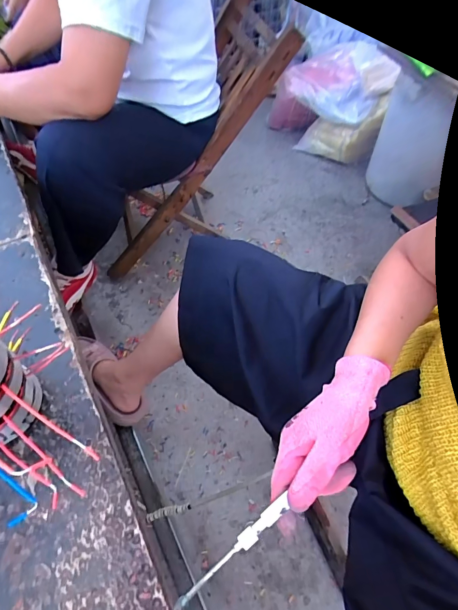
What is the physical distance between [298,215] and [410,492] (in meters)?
1.084

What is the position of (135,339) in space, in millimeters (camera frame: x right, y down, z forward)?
(-269, 98, 1023)

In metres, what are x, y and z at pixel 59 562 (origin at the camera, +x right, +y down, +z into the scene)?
(-0.151, 0.229, 0.317)

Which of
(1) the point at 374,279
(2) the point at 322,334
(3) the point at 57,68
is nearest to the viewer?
(1) the point at 374,279

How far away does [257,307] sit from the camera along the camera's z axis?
0.511 metres

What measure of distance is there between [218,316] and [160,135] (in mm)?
545

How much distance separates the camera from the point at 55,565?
316 millimetres

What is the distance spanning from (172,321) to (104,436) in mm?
265

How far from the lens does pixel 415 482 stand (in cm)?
37.6

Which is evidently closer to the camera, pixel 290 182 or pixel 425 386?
pixel 425 386

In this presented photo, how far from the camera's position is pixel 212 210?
4.633 ft

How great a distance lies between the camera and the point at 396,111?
1.073 metres

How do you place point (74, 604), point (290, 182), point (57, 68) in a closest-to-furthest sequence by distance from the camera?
point (74, 604) → point (57, 68) → point (290, 182)

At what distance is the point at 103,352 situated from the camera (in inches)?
31.36

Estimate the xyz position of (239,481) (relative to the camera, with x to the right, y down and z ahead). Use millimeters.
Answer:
(26, 423, 856)

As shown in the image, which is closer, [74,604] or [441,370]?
[74,604]

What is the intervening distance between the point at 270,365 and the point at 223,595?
579mm

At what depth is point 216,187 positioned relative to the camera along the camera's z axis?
1.378m

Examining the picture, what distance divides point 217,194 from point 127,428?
3.111 feet

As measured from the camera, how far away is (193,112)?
0.822m

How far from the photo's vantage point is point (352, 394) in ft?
1.046

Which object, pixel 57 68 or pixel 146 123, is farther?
pixel 146 123

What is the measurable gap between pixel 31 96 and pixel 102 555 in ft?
2.185
